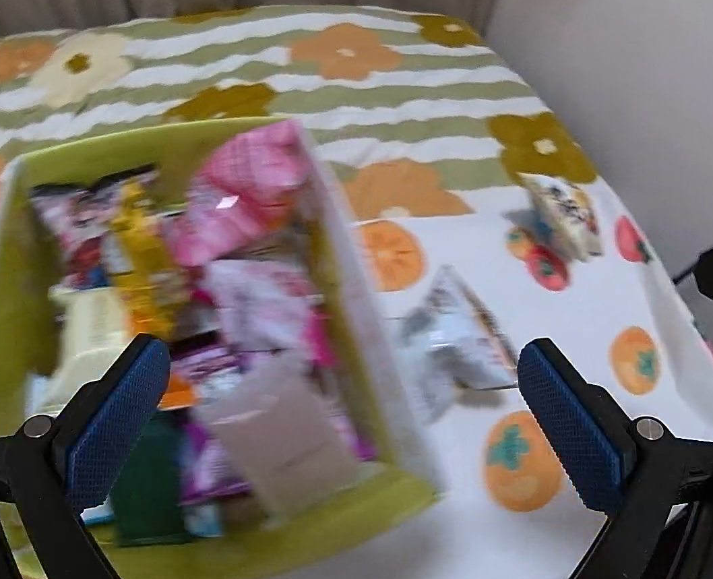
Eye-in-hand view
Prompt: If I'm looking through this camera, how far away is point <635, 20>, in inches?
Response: Point <635, 20> sits 27.7 in from the camera.

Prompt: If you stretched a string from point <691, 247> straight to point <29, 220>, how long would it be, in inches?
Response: The distance separating point <691, 247> and point <29, 220> is roughly 46.6 in.

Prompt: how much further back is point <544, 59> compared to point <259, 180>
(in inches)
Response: Relative to point <259, 180>, point <544, 59> is further back by 31.1 in.

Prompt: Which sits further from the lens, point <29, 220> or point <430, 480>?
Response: Of the two, point <430, 480> and point <29, 220>, the farther is point <29, 220>.

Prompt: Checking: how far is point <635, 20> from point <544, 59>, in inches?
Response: Going straight from point <635, 20> to point <544, 59> covers 14.9 in.

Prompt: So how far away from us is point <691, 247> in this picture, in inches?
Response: In this image, the depth of point <691, 247> is roughly 29.9 in.

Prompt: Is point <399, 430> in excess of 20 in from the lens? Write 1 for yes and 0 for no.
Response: 0

